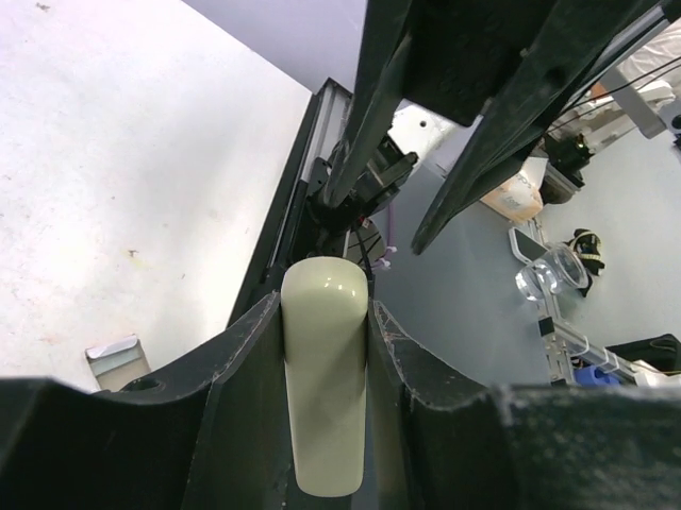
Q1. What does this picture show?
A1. It shows a close view of a dark gripper holding a pale, rounded object next to a white surface, with more black machinery and clutter behind it.

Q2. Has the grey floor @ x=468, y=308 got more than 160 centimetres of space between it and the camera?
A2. no

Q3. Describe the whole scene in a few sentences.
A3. A gripper with dark jaws holds a pale, smooth, rounded object at the bottom centre, beside a scuffed white surface with a small grey and white item on it. Other black mechanical parts reach in from the top. A grey floor and a cluttered area with a clear container, metal rails and various items are visible on the right.

